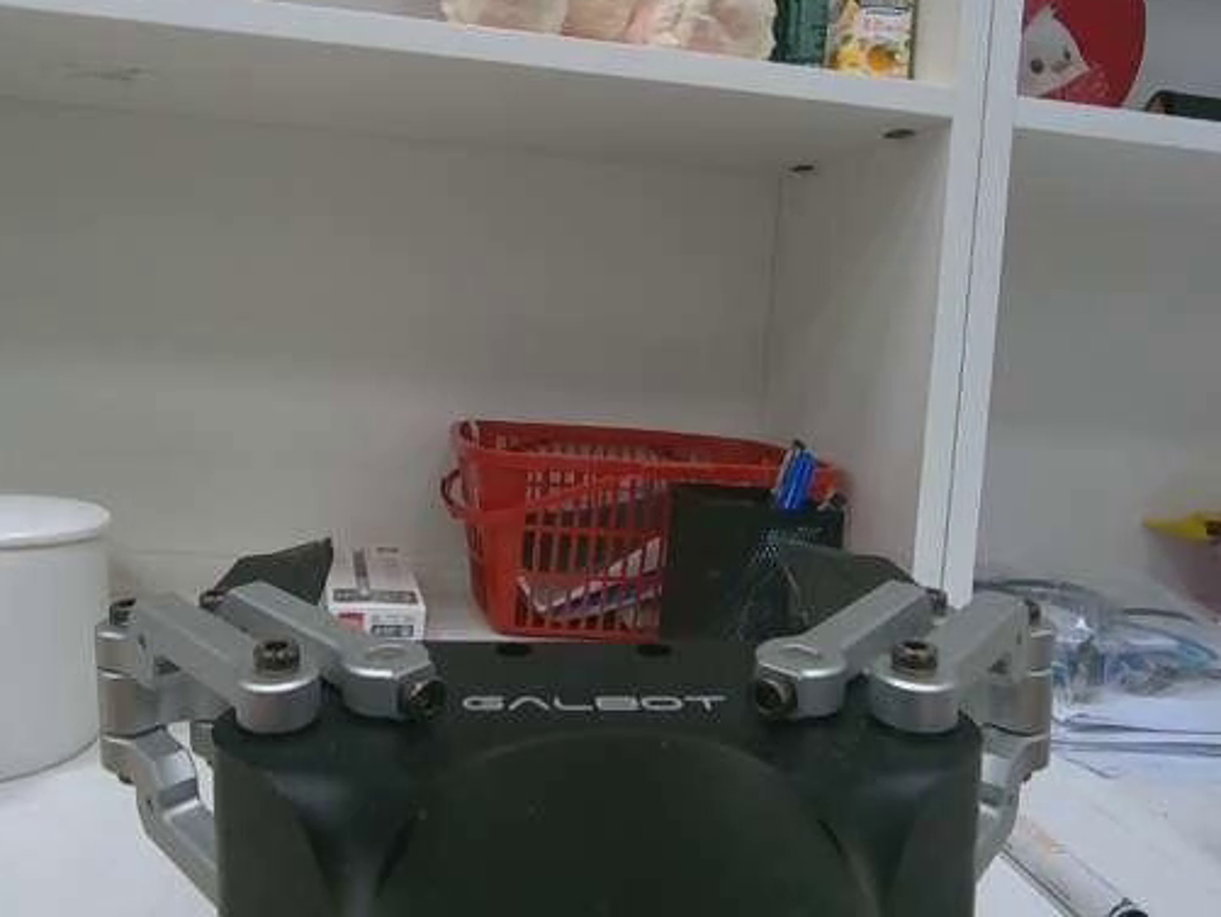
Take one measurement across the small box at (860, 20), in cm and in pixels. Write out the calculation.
Real size: about 4.8 cm
Opposite edges: (829, 18), (912, 24)
Size in pixels = sqrt((912 - 829)^2 + (24 - 18)^2) = 83 px
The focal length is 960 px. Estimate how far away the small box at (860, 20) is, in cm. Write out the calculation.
Distance = focal length * real size / size in pixels = 960 * 4.8 / 83 = 55.5 cm
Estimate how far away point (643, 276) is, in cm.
75.2
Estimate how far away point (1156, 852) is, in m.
0.382
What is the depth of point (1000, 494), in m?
0.805
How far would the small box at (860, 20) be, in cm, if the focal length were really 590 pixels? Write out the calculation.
Distance = focal length * real size / size in pixels = 590 * 4.8 / 83 = 34.1 cm
